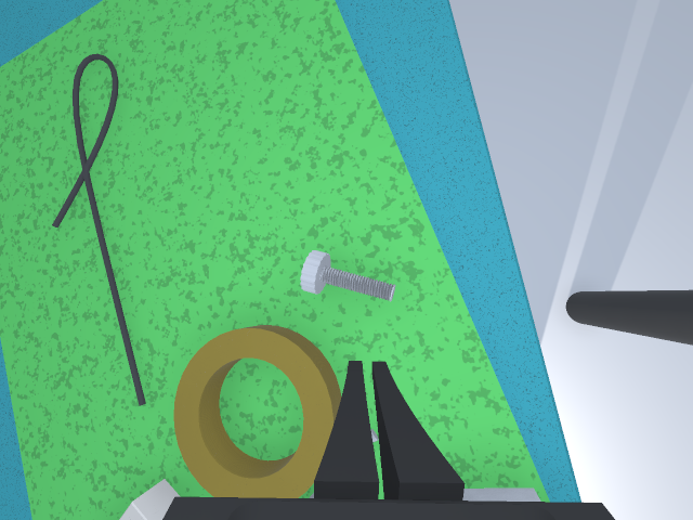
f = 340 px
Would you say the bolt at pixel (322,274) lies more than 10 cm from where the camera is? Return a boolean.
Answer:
True
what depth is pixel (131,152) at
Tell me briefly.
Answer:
Roughly 29.6 cm from the viewpoint.
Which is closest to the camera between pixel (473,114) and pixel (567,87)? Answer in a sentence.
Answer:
The nearer one is pixel (473,114).
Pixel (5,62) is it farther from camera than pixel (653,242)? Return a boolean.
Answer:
False
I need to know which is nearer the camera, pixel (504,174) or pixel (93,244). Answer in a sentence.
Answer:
Pixel (93,244) is the nearer one.
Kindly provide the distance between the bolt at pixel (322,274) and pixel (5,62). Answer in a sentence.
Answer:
They're about 41.2 cm apart.
